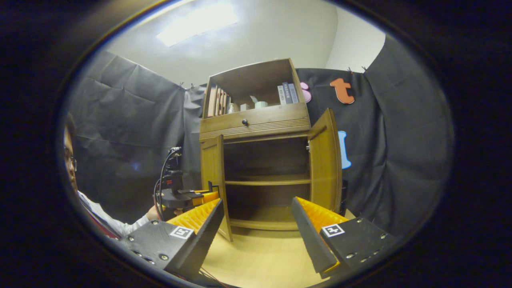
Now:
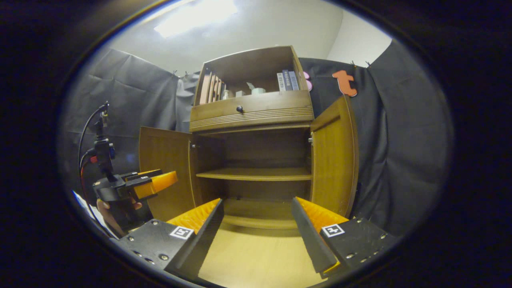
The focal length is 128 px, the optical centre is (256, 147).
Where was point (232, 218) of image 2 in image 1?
[239, 221]
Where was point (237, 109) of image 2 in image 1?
[243, 122]
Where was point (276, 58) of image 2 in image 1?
[275, 71]
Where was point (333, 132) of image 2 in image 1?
[323, 140]
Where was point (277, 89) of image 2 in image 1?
[277, 101]
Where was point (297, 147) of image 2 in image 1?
[299, 154]
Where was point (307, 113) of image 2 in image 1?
[304, 124]
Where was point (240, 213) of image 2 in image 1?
[246, 217]
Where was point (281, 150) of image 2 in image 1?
[284, 158]
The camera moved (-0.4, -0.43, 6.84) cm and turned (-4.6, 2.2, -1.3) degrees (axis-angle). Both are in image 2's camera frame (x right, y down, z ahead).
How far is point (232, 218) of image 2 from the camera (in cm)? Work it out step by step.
Match in image 1: (239, 221)
Lens distortion: too large to triangulate
Estimated depth ≈ 60.7 cm
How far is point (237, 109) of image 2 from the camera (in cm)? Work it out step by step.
Match in image 1: (243, 122)
Lens distortion: too large to triangulate
Estimated depth ≈ 50.4 cm
